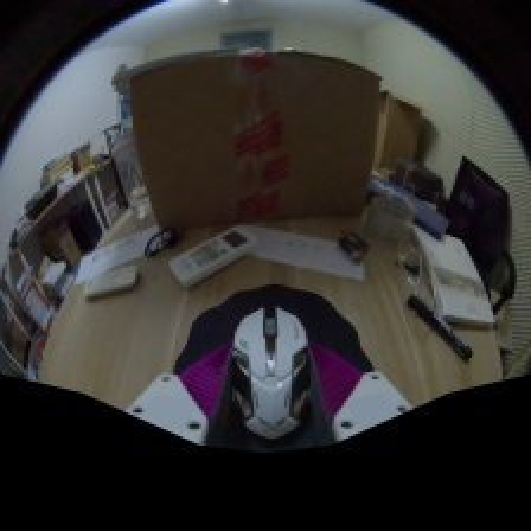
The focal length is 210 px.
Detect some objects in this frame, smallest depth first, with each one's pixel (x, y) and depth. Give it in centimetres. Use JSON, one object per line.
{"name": "large cardboard box", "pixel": [221, 138], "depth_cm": 26.2}
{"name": "white remote control", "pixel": [119, 278], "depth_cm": 26.2}
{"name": "white remote control", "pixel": [193, 266], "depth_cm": 27.5}
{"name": "clear plastic container", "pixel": [124, 152], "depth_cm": 31.6}
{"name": "clear plastic container", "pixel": [389, 216], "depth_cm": 31.7}
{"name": "white paper sheet", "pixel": [295, 250], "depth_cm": 32.0}
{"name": "small black object", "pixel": [162, 240], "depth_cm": 33.2}
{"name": "white paper sheet", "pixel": [126, 250], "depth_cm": 33.4}
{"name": "blue box", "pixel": [427, 219], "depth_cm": 35.7}
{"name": "large cardboard box", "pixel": [399, 117], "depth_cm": 113.9}

